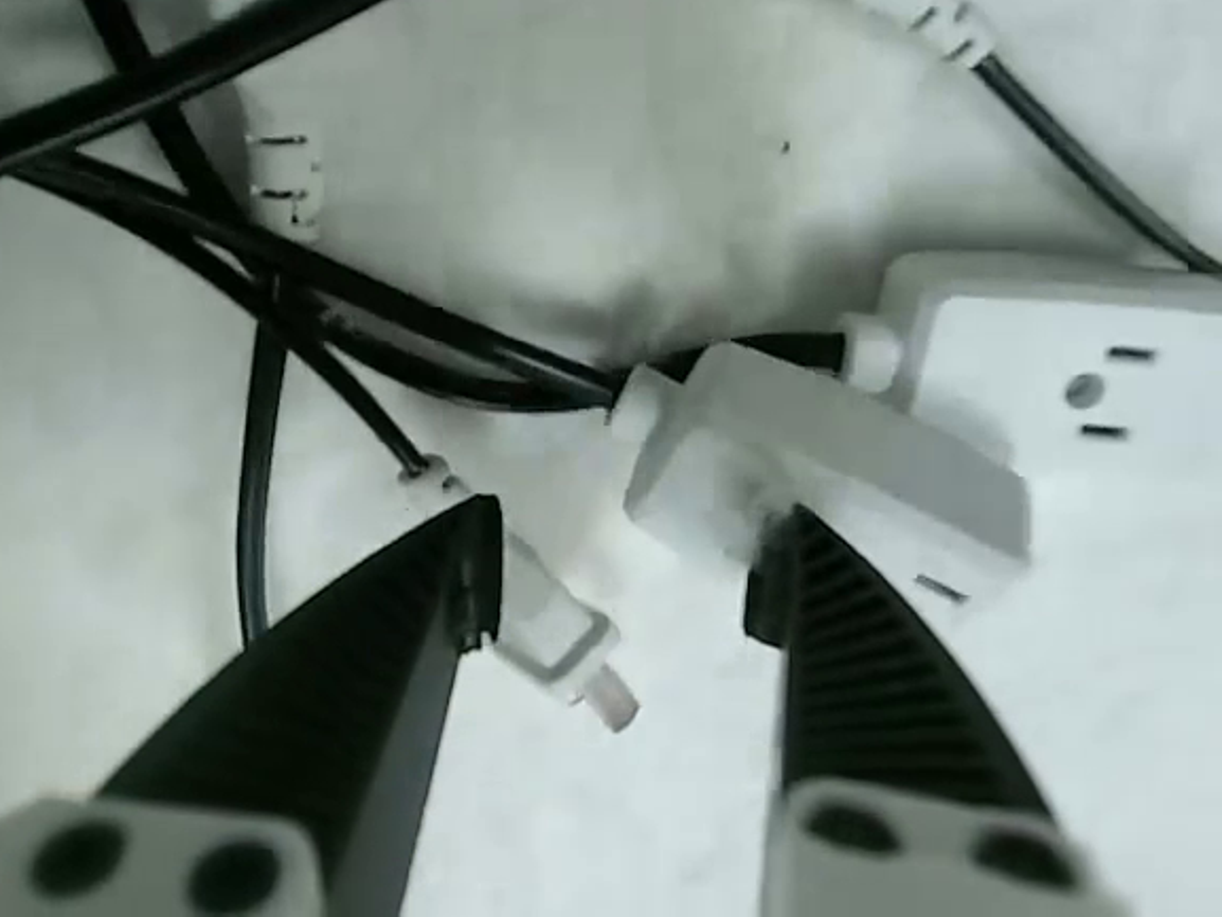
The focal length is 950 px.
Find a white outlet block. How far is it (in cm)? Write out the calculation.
Position in the image: (1064, 365)
Edge pixels: (1034, 257), (1034, 477)
Size in pixels = 477 − 257 = 220 px
True size ≈ 3.2 cm
Depth = focal length × true size / size in pixels = 950 × 3.2 / 220 = 13.8 cm
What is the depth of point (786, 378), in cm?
13.2
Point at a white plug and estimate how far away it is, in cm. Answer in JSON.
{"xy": [555, 640], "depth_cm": 14.1}
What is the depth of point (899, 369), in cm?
13.6
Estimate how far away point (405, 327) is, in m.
0.132
